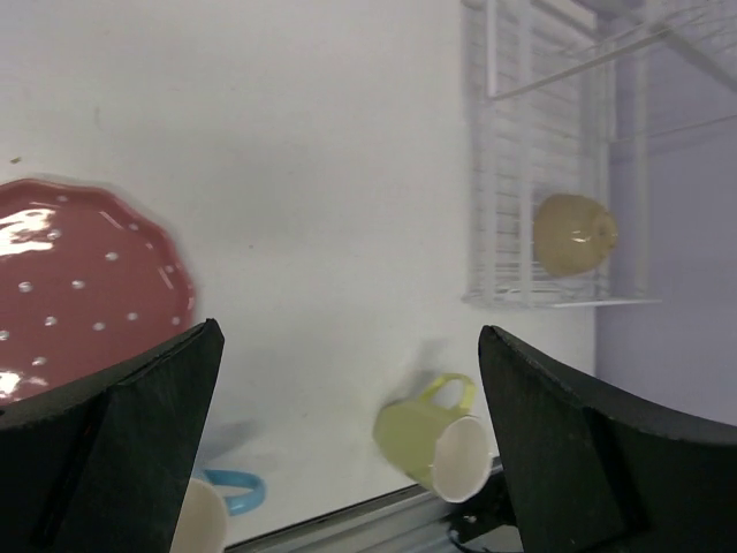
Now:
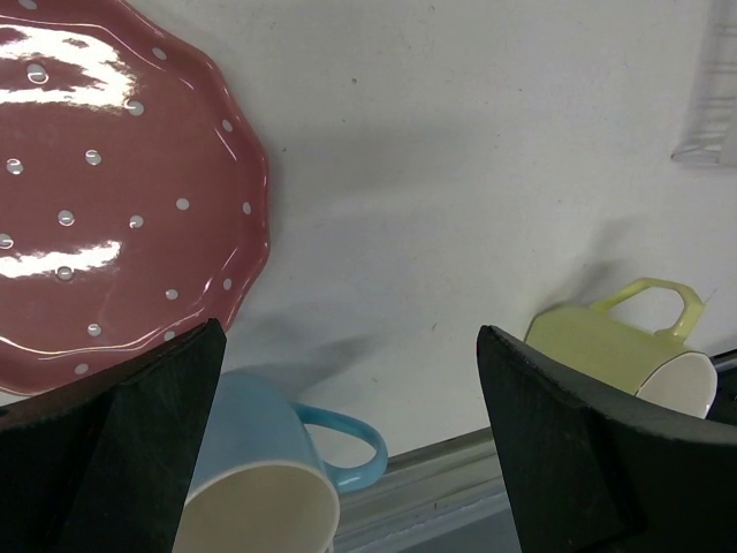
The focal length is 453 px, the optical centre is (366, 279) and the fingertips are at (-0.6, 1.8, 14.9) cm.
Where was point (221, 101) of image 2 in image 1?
[168, 255]
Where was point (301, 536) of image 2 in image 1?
out of view
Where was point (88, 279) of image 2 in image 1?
[54, 365]
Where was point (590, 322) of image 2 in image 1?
[414, 406]
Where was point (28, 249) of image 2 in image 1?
[17, 341]
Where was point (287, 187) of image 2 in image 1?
[205, 305]
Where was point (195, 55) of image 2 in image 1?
[156, 229]
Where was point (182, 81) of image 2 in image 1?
[145, 243]
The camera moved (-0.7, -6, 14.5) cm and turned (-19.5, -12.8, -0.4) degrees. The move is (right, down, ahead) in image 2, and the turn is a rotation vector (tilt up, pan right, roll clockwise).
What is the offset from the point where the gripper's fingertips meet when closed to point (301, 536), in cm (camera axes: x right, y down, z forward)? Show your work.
Same point in image 1: out of view, so can't triangulate
Depth by eye ≈ 23.6 cm
Right of the camera ≈ -3.5 cm
Down from the camera ≈ 13.6 cm
From the fingertips = (right, down, depth) - fingertips = (-3.5, 13.6, 23.6) - (-0.6, 1.8, 14.9) = (-2.9, 11.8, 8.7) cm
If I closed now, would that point be between the fingertips? no
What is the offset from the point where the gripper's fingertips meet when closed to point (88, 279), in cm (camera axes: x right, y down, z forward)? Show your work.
Same point in image 1: (54, 365)
Lens distortion: small
With the camera's turn undone = (54, 365) rotated by (19.5, 12.8, 0.4) degrees = (187, 206)
Disparity in x = 187 - 88 = 99 px
Pixels from centre = 187 - 366 = -179 px
Depth = (focal length × move right - pixels from centre × move ahead) / disparity = (453 × (-0.7) - (-179) × 14.5) / 99 = (-317.1 - (-2595.5)) / 99 = 2278.4 / 99 = 23.0 cm
Right of the camera ≈ -14.3 cm
Down from the camera ≈ 0.0 cm
From the fingertips = (right, down, depth) - fingertips = (-14.3, 0.0, 23.0) - (-0.6, 1.8, 14.9) = (-13.7, -1.8, 8.1) cm
If I closed now, would that point be between the fingertips? no
